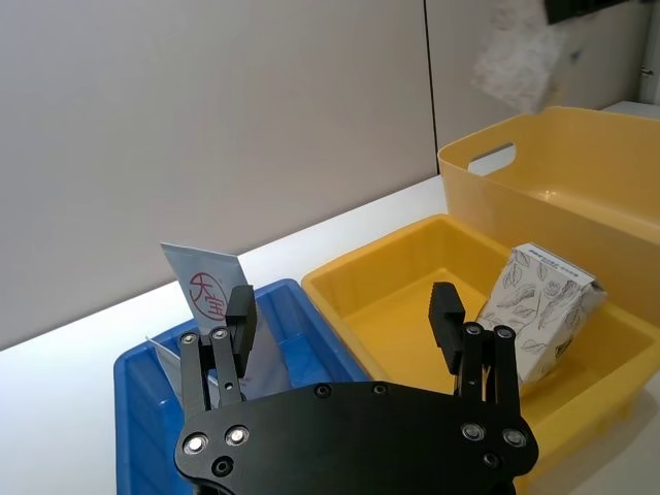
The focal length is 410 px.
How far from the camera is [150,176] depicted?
486 mm

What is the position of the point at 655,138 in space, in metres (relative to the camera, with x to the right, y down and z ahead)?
(0.335, -0.113, 0.411)

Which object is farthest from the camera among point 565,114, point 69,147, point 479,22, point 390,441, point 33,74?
point 479,22

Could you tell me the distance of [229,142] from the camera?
0.510 meters

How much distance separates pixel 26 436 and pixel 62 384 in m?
0.058

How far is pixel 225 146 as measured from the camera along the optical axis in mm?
511

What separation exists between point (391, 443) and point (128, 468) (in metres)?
0.237

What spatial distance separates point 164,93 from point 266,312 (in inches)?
10.80

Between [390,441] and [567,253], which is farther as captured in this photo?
[567,253]

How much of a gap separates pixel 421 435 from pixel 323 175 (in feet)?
1.683

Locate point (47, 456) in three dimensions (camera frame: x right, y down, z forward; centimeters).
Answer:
(-25.1, 18.5, 35.9)

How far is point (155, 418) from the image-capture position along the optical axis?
359mm

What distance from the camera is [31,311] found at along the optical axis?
491 millimetres

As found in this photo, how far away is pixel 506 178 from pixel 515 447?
0.502m

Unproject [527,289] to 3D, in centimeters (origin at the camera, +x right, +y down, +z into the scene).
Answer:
(14.6, 3.0, 29.7)

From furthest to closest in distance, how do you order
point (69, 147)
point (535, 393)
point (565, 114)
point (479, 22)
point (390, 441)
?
point (479, 22)
point (565, 114)
point (69, 147)
point (535, 393)
point (390, 441)

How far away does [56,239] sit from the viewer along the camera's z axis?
0.468 meters

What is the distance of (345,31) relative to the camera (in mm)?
509

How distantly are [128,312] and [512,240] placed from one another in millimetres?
460

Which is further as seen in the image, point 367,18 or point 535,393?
point 367,18

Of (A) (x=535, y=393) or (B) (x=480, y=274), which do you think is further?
(B) (x=480, y=274)

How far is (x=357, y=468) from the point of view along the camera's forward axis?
10.0cm

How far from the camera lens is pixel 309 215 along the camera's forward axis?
616mm
